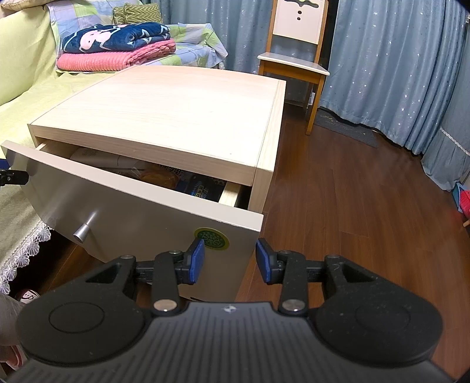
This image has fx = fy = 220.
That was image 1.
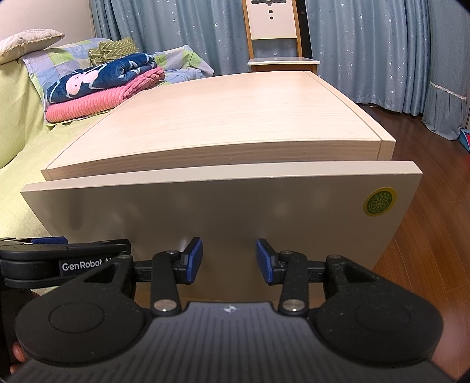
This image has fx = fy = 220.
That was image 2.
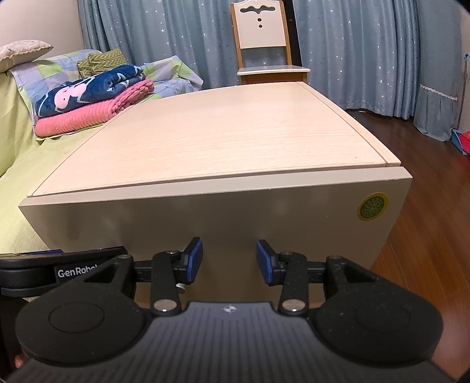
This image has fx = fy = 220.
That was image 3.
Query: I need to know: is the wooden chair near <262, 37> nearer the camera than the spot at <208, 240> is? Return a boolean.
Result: False
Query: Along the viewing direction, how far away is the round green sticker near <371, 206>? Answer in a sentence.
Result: I'd estimate 11.9 centimetres.
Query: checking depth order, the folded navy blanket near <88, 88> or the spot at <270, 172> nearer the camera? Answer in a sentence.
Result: The spot at <270, 172> is nearer the lens.
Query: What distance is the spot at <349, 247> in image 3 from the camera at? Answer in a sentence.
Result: I'd estimate 14.0 centimetres.
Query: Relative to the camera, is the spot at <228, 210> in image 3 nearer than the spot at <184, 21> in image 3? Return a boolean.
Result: True
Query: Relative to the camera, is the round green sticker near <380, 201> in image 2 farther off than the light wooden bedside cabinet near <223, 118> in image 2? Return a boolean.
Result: False
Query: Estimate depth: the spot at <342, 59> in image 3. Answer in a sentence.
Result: I'd estimate 127.8 centimetres.
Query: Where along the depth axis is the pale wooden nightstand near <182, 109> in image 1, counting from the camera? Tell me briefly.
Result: Approximately 26.8 centimetres.
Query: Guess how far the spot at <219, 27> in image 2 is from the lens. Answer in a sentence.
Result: It's roughly 127.0 centimetres from the lens.
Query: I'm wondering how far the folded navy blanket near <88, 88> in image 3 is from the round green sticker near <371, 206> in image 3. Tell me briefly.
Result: Around 90.5 centimetres.
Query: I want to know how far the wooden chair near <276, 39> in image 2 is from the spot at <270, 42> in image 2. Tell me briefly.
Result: About 5.8 centimetres, straight-line.
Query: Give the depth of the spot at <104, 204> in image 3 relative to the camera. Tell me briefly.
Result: Somewhere near 12.9 centimetres.
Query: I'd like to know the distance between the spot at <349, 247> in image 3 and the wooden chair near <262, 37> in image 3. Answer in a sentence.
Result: It comes to 154.3 centimetres.
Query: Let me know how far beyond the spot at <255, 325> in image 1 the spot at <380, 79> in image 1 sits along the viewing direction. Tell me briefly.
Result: 117.7 centimetres farther.
